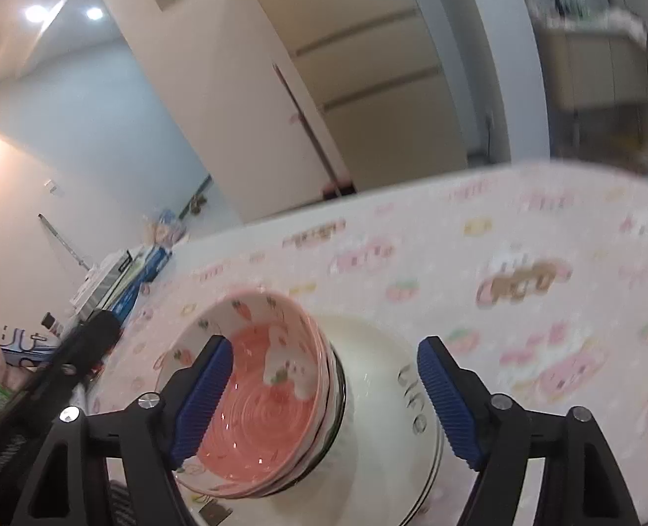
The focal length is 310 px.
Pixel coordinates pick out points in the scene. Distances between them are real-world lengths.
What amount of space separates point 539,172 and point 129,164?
3.17 m

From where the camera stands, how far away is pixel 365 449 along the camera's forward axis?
18.6 cm

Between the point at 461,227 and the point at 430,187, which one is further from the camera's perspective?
the point at 430,187

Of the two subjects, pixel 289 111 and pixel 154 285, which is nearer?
pixel 154 285

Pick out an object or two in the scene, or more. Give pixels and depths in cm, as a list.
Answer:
- pink bowl [266, 414]: 17.9 cm

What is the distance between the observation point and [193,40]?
1222 millimetres

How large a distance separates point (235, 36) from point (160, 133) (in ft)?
7.05

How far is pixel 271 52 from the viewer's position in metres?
1.28

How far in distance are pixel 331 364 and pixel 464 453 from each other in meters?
0.08

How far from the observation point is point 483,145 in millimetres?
1481

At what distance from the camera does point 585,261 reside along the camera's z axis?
0.680 ft

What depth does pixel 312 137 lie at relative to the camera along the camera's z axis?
136.8 cm

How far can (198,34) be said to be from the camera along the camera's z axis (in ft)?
3.93

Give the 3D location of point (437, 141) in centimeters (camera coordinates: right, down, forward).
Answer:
(45.8, -49.0, 110.0)

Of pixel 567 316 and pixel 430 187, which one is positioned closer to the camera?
pixel 567 316

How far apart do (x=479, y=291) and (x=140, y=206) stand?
3.04 meters

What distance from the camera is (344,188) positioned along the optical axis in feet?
5.20

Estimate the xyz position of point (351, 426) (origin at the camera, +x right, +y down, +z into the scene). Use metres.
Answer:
(0.021, 0.124, 0.204)
